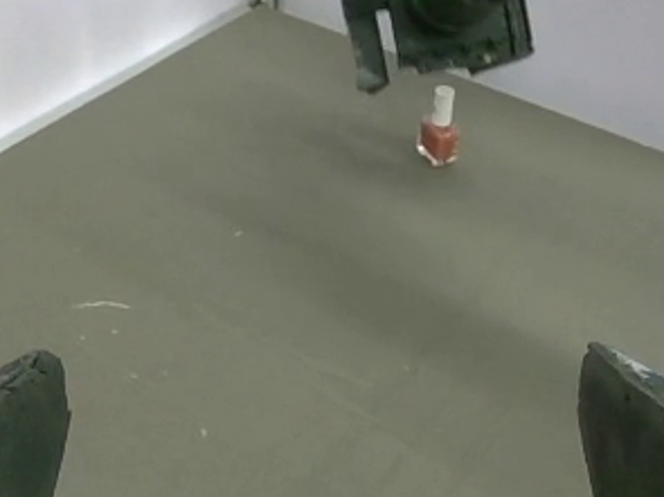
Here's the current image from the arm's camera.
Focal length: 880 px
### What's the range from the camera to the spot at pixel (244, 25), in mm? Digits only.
937

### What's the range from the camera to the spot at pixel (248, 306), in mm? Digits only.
617

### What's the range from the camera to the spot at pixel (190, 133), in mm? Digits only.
777

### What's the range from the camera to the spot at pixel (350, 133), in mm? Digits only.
789

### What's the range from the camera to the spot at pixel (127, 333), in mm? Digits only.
592

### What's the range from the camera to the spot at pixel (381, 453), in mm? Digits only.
530

